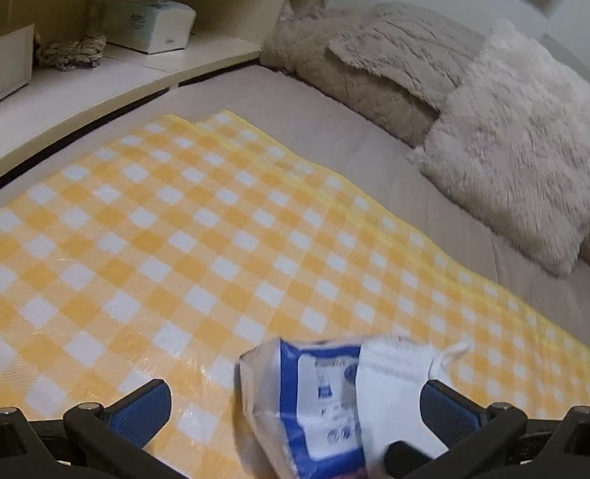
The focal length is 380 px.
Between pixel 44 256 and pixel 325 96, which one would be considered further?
pixel 325 96

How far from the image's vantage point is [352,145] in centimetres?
56.5

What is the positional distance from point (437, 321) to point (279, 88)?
476mm

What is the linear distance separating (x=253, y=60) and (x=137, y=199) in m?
0.527

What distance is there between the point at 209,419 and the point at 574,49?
46.79 inches

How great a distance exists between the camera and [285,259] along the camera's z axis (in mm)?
318

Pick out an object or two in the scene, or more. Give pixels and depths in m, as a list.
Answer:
- tissue box (144, 22): 0.458 m

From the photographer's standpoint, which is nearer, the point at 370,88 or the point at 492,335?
the point at 492,335

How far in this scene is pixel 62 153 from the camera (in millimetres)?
299

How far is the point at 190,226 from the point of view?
0.968 feet

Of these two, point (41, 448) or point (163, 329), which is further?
point (163, 329)

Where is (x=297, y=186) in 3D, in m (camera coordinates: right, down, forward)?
(0.003, -0.057, 0.402)

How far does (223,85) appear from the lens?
54.0 cm

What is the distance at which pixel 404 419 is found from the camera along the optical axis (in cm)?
18.1

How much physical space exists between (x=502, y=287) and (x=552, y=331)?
0.338ft

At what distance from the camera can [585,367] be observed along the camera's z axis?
0.387 metres

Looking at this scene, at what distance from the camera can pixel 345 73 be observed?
65.3 cm

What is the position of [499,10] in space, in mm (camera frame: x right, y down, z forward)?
(540, -646, 774)
